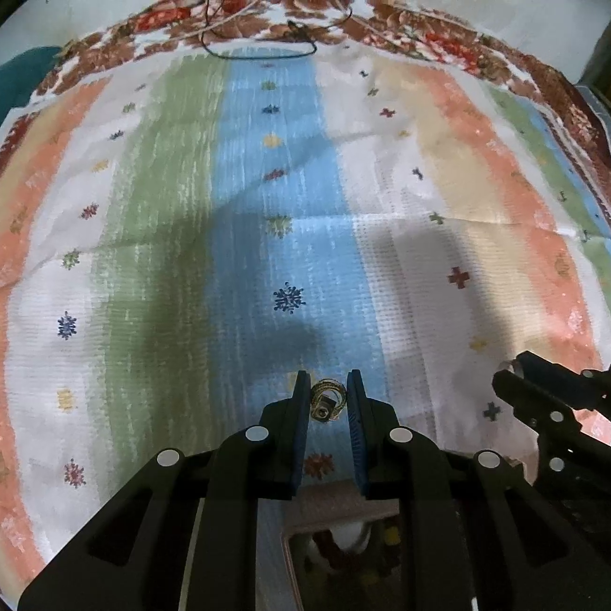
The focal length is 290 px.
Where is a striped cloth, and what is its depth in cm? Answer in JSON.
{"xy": [276, 188], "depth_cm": 22.6}
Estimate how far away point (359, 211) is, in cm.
23.2
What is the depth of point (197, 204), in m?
0.213
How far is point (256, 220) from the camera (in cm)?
21.4
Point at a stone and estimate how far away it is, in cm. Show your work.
Position in the image: (326, 400)
Edges: (327, 422), (329, 378)
Size in pixels = sqrt((329 - 327)**2 + (422 - 378)**2) = 44 px
Physical size ~ 1.9 cm
Depth = focal length * physical size / size in pixels = 290 * 1.9 / 44 = 12.5 cm
